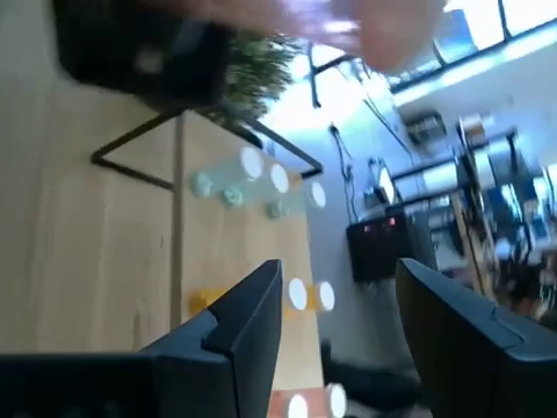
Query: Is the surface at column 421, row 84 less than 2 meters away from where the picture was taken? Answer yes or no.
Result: No.
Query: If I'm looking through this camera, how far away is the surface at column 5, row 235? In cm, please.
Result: It's about 34.6 centimeters away.
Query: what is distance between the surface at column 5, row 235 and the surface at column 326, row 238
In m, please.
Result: I get 2.433 meters.
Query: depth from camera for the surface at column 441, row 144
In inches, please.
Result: Close to 198.4 inches.
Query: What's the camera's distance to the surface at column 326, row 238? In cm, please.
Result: Around 269.9 centimeters.
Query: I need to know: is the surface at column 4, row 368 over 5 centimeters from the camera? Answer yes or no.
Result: No.
